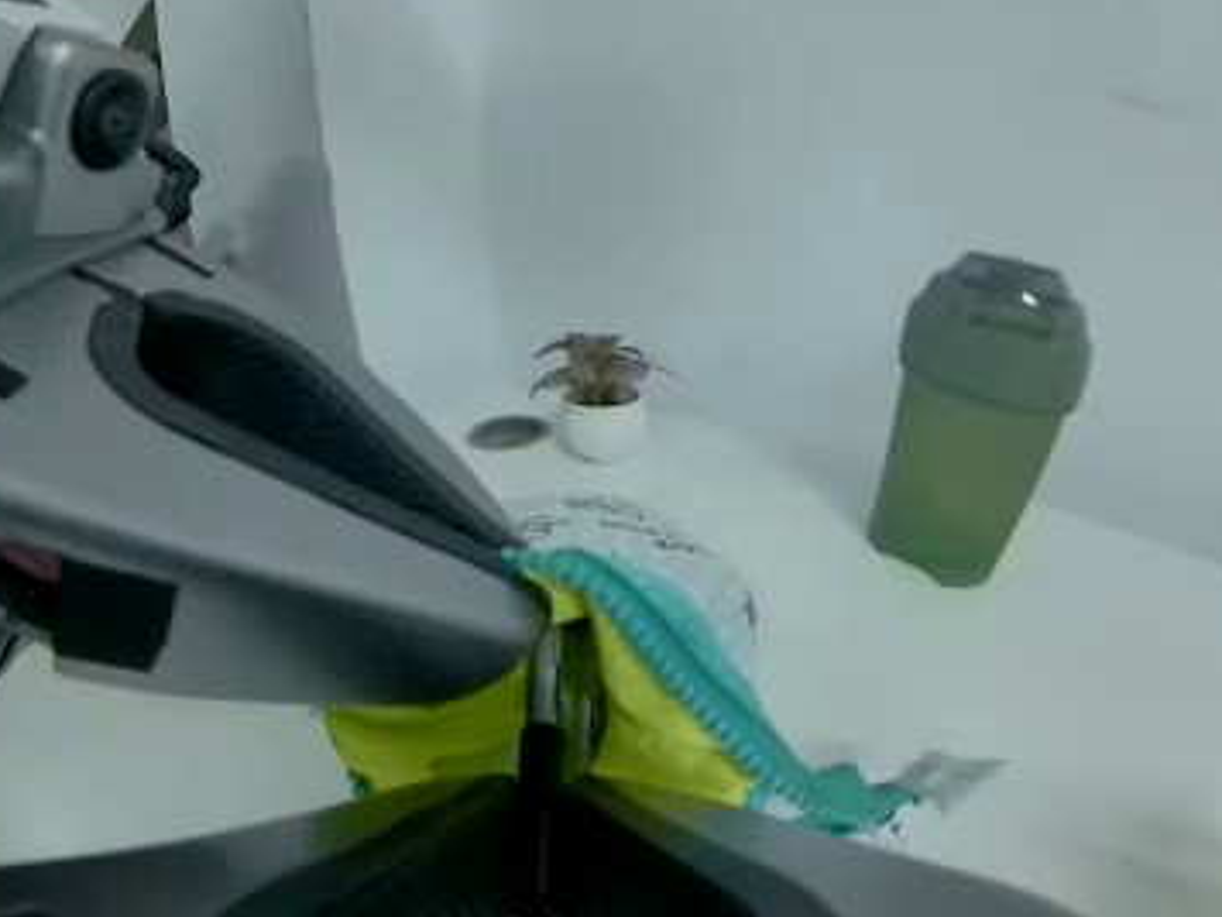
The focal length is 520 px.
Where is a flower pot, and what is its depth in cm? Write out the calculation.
Pixel: (598, 434)
Edges: (560, 433), (642, 425)
Size in the image = sqrt((642 - 560)^2 + (433 - 425)^2) = 82 px
Real size ≈ 5.6 cm
Depth = focal length * real size / size in the image = 520 * 5.6 / 82 = 35.5 cm
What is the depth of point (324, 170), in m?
0.372
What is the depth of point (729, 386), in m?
0.472
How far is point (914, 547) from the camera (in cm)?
23.6
